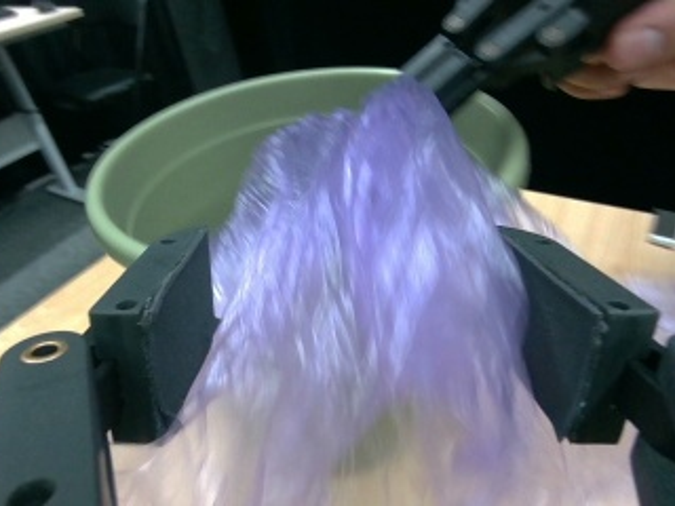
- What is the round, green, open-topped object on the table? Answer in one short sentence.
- It is a green plastic tub or bucket.
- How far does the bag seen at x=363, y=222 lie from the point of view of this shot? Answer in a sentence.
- The distance between the lens and the bag seen at x=363, y=222 is 0.100 m.
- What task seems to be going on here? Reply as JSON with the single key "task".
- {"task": "handling a thin plastic bag next to a tub"}
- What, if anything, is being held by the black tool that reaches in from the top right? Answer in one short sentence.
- It is holding a thin, purple, see-through plastic bag.
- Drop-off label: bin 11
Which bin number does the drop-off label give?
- Bin 11
